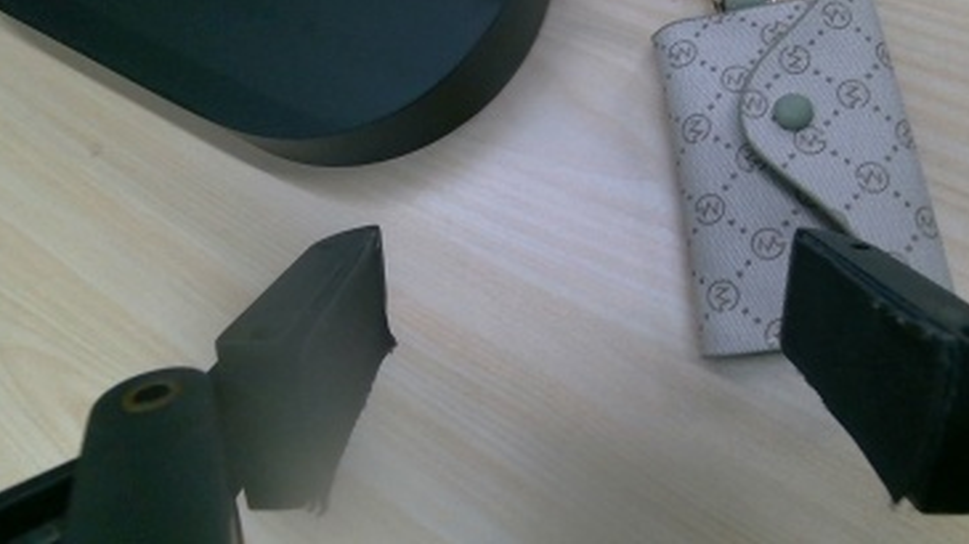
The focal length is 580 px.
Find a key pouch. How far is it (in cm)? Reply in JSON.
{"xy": [789, 123], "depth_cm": 15.4}
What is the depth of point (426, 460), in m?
0.18
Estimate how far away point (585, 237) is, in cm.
18.6
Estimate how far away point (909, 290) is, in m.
0.08
